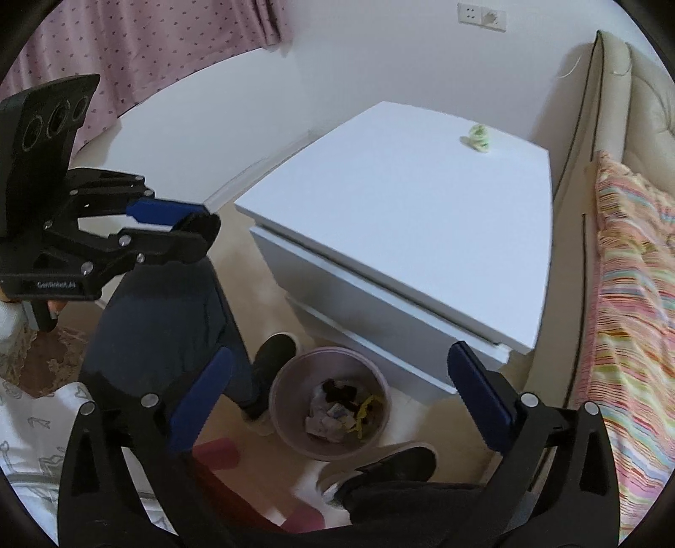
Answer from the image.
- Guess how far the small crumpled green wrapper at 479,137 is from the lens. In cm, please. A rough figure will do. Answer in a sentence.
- The z-distance from the camera to the small crumpled green wrapper at 479,137 is 29 cm.
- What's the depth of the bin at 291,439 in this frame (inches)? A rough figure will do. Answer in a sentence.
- From the viewpoint of this photo, the bin at 291,439 is 15 in away.
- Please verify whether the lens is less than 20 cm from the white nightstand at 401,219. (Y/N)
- N
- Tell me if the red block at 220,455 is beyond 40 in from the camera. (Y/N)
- N
